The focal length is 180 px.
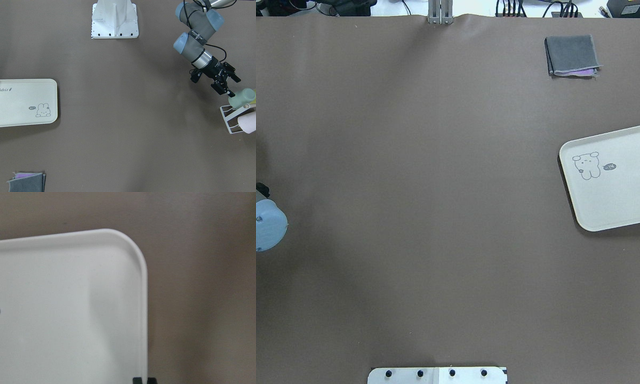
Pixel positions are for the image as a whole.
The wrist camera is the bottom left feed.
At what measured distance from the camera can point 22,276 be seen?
0.699 feet

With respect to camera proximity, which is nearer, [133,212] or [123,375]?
[123,375]

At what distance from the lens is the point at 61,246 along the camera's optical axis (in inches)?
7.98

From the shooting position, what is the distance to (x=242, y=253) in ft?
0.63

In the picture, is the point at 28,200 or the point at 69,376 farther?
the point at 28,200

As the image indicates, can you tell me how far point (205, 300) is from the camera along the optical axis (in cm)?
20.5

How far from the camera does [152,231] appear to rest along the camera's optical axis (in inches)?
8.29

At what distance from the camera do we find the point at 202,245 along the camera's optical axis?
0.655 ft

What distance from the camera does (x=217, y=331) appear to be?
8.08 inches

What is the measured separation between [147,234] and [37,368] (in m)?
0.20

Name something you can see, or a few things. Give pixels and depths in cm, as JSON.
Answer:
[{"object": "cream tray", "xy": [60, 312], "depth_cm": 20.0}]

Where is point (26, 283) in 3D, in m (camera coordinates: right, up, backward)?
(-0.117, 0.005, -0.211)

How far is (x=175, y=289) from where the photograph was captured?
0.21 meters

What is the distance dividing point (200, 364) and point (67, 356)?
150mm

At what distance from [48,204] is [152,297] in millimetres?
179

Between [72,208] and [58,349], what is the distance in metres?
0.17

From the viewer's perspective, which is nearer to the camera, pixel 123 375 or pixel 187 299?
pixel 123 375

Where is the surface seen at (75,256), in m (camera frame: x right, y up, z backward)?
(-0.057, 0.033, -0.198)
